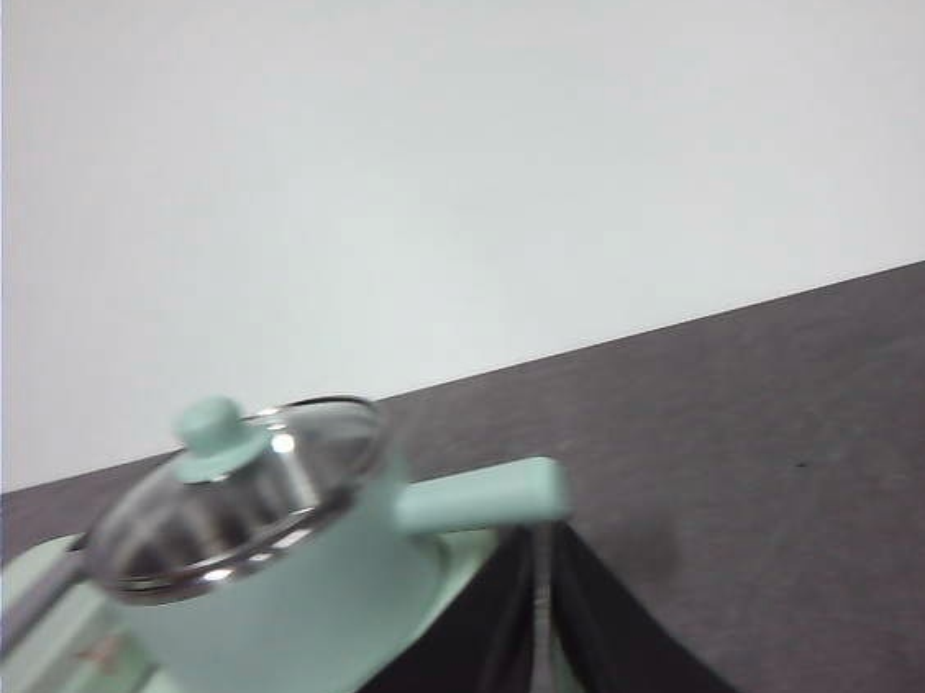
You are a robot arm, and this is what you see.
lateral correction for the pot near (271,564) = left
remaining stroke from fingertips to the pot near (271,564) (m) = 0.166
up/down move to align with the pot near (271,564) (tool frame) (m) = down by 0.122
